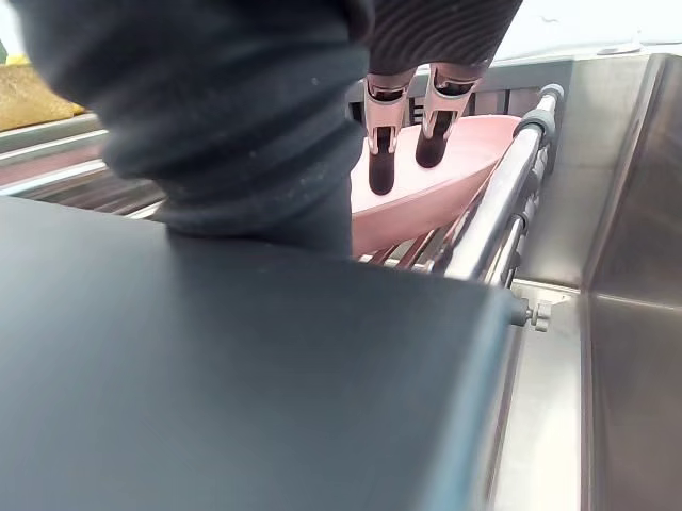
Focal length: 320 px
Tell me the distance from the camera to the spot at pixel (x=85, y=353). ~51 mm
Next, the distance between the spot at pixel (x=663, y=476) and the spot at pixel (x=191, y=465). ~216 mm
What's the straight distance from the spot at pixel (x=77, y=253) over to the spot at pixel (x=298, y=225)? ~51 mm
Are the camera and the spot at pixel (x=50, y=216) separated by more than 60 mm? yes
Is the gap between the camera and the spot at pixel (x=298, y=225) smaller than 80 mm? yes
